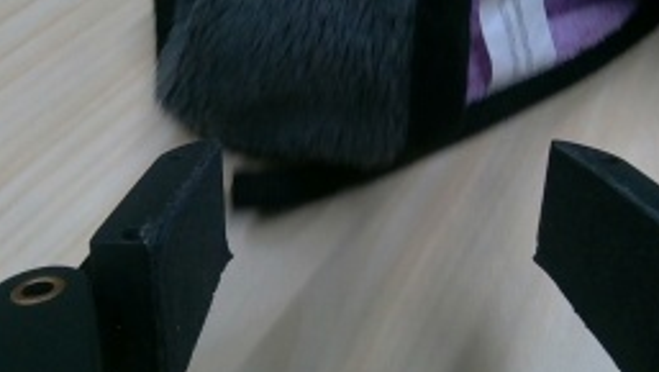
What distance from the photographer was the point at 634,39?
0.530 feet

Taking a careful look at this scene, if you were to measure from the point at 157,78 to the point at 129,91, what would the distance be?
0.015m

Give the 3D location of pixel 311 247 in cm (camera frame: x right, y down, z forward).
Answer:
(-0.4, 1.4, 13.5)

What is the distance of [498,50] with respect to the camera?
0.144 meters

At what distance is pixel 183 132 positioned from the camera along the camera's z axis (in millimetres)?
152

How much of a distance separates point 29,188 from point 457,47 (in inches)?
4.44

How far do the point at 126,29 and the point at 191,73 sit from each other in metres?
0.052

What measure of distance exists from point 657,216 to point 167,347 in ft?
0.209

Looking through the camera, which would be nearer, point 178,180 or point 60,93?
point 178,180

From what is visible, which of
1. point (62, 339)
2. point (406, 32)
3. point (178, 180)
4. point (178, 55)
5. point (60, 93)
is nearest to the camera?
point (62, 339)

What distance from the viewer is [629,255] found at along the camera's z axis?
0.246 feet

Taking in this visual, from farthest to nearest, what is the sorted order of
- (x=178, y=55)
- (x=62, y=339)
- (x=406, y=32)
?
(x=178, y=55) > (x=406, y=32) > (x=62, y=339)

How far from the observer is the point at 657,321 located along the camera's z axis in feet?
0.231

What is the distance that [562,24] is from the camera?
154 millimetres

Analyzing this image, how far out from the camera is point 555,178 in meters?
0.093

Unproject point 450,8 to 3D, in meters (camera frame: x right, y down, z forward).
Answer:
(0.025, -0.037, 0.113)

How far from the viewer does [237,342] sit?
0.408 feet

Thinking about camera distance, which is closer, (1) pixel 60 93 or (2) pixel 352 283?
(2) pixel 352 283

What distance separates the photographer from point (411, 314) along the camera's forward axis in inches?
4.98

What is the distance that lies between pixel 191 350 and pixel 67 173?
0.087m

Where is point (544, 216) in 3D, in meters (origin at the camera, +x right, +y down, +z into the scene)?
(0.038, 0.005, 0.097)

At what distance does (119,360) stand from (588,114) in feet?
0.438
